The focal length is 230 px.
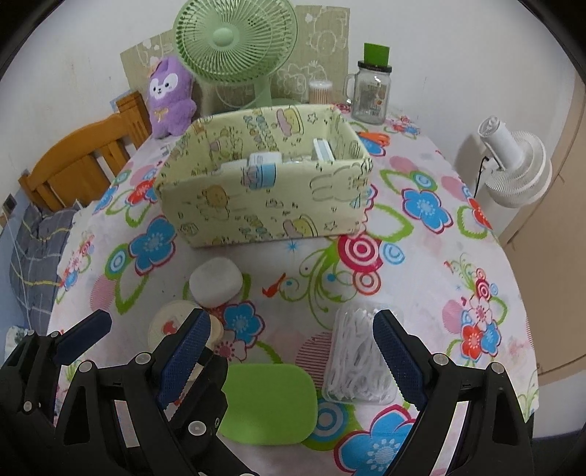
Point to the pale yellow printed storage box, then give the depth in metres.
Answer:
[264, 205], 0.194 metres

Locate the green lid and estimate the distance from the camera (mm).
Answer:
(269, 403), 150 mm

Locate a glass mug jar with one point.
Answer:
(370,92)

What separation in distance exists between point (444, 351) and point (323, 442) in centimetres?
13.8

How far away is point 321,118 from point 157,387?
0.32 meters

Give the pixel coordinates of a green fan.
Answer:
(234,40)

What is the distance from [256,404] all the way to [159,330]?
11.7cm

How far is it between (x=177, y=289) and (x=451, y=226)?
1.139ft

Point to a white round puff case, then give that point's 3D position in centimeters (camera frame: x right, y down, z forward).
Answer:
(216, 280), at (-7.0, 2.8, 20.4)

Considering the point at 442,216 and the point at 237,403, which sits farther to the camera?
the point at 442,216

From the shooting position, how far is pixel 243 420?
141mm

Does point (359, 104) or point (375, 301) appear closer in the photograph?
point (375, 301)

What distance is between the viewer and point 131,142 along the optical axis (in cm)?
52.6

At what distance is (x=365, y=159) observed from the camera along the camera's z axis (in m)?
0.17

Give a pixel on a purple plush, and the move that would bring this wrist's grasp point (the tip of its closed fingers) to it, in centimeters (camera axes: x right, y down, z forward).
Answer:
[170,97], offset (-27.6, -38.7, 24.3)

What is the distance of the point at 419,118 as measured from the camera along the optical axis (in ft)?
1.66

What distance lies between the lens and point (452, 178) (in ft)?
1.01

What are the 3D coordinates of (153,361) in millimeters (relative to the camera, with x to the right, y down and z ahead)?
(-52, 42, 66)

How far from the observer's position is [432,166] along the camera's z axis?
1.062ft

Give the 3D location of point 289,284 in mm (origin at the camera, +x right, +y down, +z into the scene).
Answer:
(-1, 32, 217)

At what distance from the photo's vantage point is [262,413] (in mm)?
145

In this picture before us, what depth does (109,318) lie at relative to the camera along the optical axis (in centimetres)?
11.9

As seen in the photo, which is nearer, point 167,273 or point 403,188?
point 167,273
